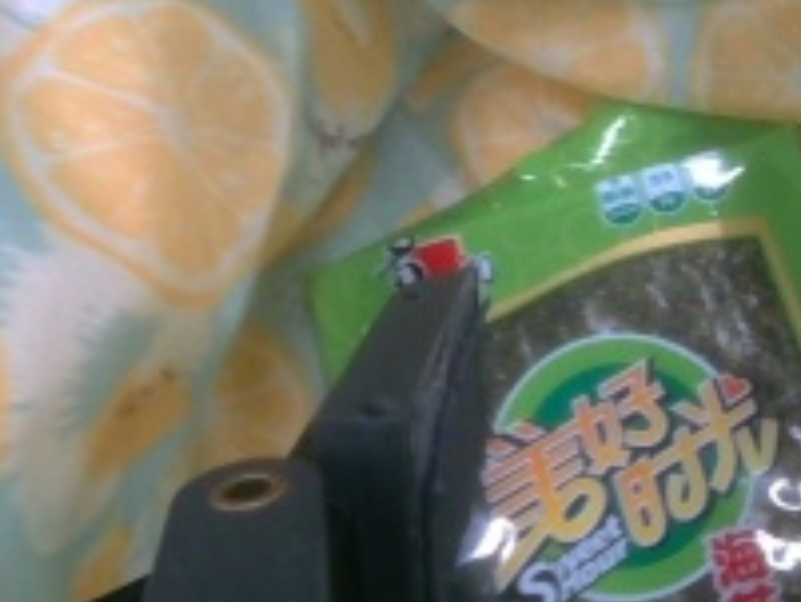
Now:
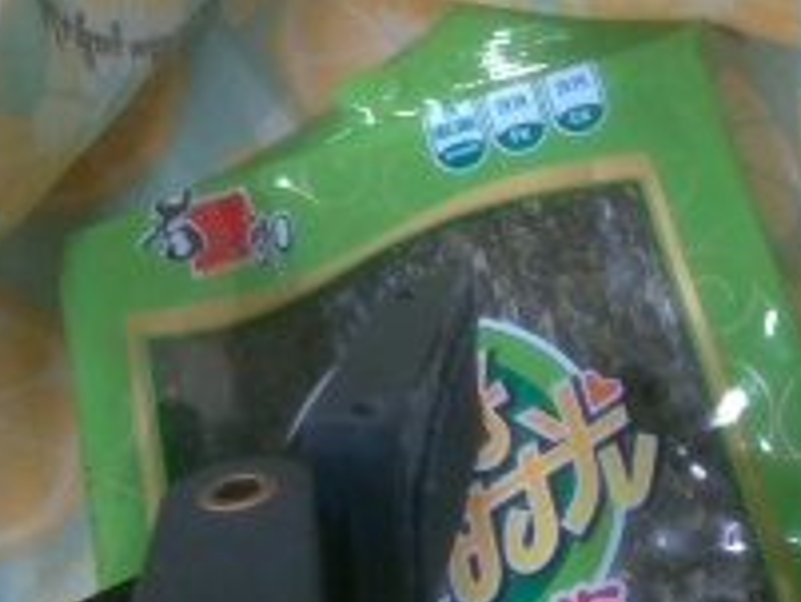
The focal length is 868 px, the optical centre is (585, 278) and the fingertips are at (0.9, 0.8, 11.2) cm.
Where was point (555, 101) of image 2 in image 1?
[693, 177]
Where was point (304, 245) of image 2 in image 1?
[502, 279]
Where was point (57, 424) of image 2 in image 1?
[281, 419]
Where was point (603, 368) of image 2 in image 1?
[736, 372]
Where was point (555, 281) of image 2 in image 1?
[697, 308]
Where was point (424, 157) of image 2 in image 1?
[595, 215]
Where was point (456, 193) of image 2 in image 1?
[619, 243]
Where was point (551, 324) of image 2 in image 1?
[695, 340]
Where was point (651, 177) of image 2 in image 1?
[766, 234]
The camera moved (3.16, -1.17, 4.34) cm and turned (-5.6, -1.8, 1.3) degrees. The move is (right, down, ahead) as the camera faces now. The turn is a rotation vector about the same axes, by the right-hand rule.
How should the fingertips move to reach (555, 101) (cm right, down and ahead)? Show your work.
In image 1: (693, 177)
Lens distortion: small
Without the rotation = (693, 177) rotated by (5.6, 1.8, -1.3) degrees = (720, 86)
Disparity in x = 720 − 555 = 165 px
Pixels from centre = 720 − 585 = 135 px
Depth = (focal length × move right − pixels from centre × move ahead) ÷ disparity = (868 × 3.16 − 135 × 4.34) ÷ 165 = (2742.88 − 585.9) ÷ 165 = 2156.98 ÷ 165 = 13.1 cm
Right of the camera = (x − centre x) × depth ÷ focal length = (555 − 585) × 13.1 ÷ 868 = -0.5 cm
Down from the camera = (y − centre y) × depth ÷ focal length = (101 − 278) × 13.1 ÷ 868 = -2.7 cm
From the fingertips = (right, down, depth) − fingertips = (-0.5, -2.7, 13.1) − (0.9, 0.8, 11.2) = (-1.4, -3.5, 1.9) cm
Between the fingers? no
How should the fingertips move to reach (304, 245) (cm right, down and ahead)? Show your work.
In image 1: (502, 279)
Lens distortion: small
Without the rotation = (502, 279) rotated by (5.6, 1.8, -1.3) degrees = (528, 196)
Disparity in x = 528 − 304 = 224 px
Pixels from centre = 528 − 585 = -57 px
Depth = (focal length × move right − pixels from centre × move ahead) ÷ disparity = (868 × 3.16 − (-57) × 4.34) ÷ 224 = (2742.88 − (-247.38)) ÷ 224 = 2990.26 ÷ 224 = 13.3 cm
Right of the camera = (x − centre x) × depth ÷ focal length = (304 − 585) × 13.3 ÷ 868 = -4.3 cm
Down from the camera = (y − centre y) × depth ÷ focal length = (245 − 278) × 13.3 ÷ 868 = -0.5 cm
From the fingertips = (right, down, depth) − fingertips = (-4.3, -0.5, 13.3) − (0.9, 0.8, 11.2) = (-5.2, -1.3, 2.1) cm
Between the fingers? no
